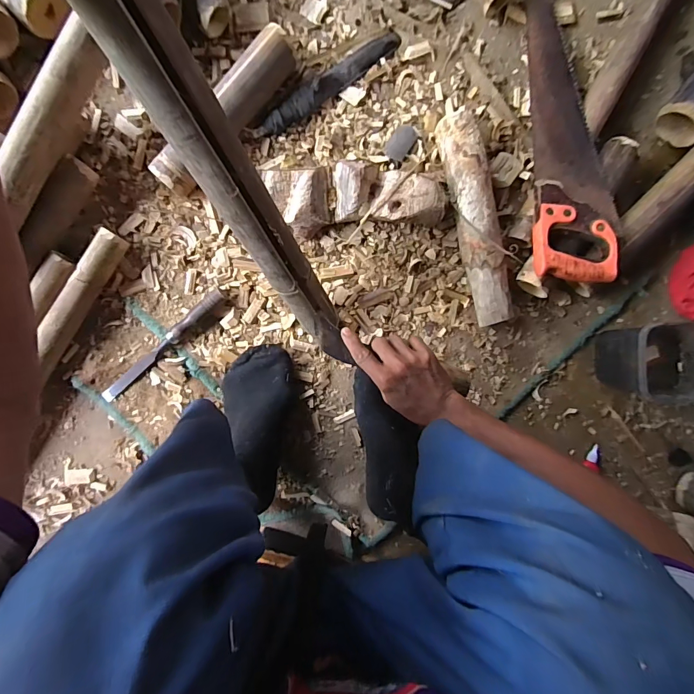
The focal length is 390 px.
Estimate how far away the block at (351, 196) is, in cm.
58.9
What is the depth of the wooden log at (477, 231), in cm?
60.3
